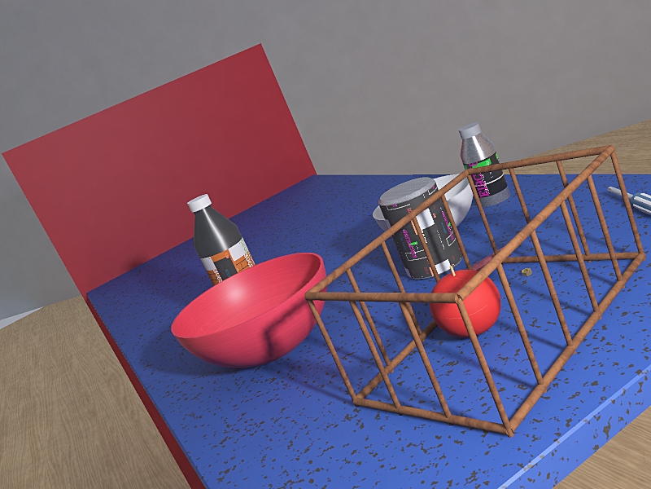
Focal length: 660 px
Input: Calculate the distance from the can at (430, 226) to the surface at (433, 314).
Output: Best guess: 176 mm.
Input: Calculate the distance from the surface at (92, 445) to the surface at (413, 182).
Output: Best guess: 1886 mm.
Input: Calculate the distance from the bottle at (482, 156) to the bowl at (248, 303).
Output: Best guess: 392 mm.
Input: Calculate the distance from the surface at (1, 455) to the surface at (277, 329).
Output: Best guess: 2286 mm.
